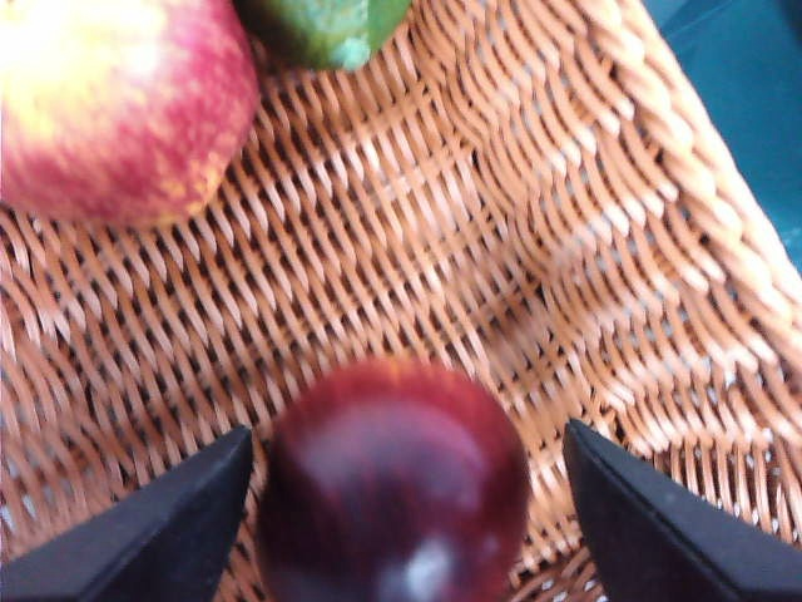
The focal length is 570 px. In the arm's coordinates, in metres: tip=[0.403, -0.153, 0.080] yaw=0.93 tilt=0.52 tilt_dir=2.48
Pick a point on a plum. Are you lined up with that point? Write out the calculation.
Plum: at (391, 484)
Spot straight below the gripper: (414, 438)
Offset right in the picture ≈ -0.004 m
Offset up in the picture ≈ -0.007 m
Picture right, in the arm's axes = (cos(yaw), sin(yaw)) = (cos(0.93), sin(0.93)) = (0.598, 0.802)
Picture up, in the arm's axes = (-sin(yaw), cos(yaw)) = (-0.802, 0.598)
Move = offset right × picture right + offset up × picture up = -0.004 × (0.598, 0.802) + (-0.007) × (-0.802, 0.598) = (0.003, -0.007) m
Goal = tip + move = (0.403, -0.153) + (0.003, -0.007) = (0.406, -0.160) m
Distance to move = √(0.003² + (-0.007)²) = 0.008 m
Lined up (within 0.02 m)? 0.008 < 0.02, so yes
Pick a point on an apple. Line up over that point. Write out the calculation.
Apple: at (119, 107)
Spot straight below the gripper: (414, 438)
Offset right in the picture ≈ -0.055 m
Offset up in the picture ≈ 0.064 m
Picture right, in the arm's axes = (cos(yaw), sin(yaw)) = (cos(0.93), sin(0.93)) = (0.598, 0.802)
Picture up, in the arm's axes = (-sin(yaw), cos(yaw)) = (-0.802, 0.598)
Move = offset right × picture right + offset up × picture up = -0.055 × (0.598, 0.802) + 0.064 × (-0.802, 0.598) = (-0.084, -0.006) m
Goal = tip + move = (0.403, -0.153) + (-0.084, -0.006) = (0.319, -0.159) m
Distance to move = √((-0.084)² + (-0.006)²) = 0.084 m
Lined up before the move (within 0.02 m)? 0.084 ≥ 0.02, so no
